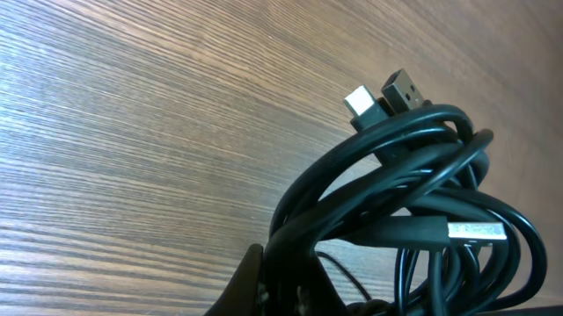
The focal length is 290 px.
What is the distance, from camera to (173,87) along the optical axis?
0.629 feet

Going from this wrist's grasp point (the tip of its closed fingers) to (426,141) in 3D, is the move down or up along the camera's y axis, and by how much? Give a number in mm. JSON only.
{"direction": "up", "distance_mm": 39}

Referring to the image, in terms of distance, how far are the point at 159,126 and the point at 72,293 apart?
0.112 meters

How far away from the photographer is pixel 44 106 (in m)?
0.160

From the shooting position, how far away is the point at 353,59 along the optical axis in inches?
10.34

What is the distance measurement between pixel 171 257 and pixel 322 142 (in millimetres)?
148

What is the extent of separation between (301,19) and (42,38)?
176 millimetres

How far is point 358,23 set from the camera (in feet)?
0.870

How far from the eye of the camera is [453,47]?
0.333 m

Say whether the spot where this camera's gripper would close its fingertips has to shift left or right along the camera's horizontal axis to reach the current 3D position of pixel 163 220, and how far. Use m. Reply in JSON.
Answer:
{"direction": "left", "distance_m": 0.079}

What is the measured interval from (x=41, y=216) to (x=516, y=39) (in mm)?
564

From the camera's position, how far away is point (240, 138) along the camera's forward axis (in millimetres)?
214

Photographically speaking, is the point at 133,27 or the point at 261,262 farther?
the point at 133,27

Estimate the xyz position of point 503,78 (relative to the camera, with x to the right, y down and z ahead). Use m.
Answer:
(0.303, -0.110, 0.386)

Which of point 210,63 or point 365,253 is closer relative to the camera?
point 210,63

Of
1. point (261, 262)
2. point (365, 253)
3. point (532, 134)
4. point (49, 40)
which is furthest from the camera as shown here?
point (532, 134)

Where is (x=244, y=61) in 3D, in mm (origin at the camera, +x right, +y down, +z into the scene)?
(-29, -74, 214)

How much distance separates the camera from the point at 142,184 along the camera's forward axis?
7.25 inches

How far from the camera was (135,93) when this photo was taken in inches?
7.13

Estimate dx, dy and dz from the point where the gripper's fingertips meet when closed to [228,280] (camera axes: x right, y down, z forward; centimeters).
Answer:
(-3.9, 5.7, 11.6)

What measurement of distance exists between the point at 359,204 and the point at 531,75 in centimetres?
50.7

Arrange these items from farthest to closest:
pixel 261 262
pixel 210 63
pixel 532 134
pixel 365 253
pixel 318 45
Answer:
pixel 532 134 > pixel 365 253 > pixel 318 45 > pixel 210 63 > pixel 261 262

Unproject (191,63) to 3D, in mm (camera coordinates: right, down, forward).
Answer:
(-63, -66, 197)

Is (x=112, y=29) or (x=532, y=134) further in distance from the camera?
(x=532, y=134)

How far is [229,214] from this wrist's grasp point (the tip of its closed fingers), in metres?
0.122

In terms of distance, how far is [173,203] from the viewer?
0.634 ft

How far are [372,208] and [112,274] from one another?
0.565 ft
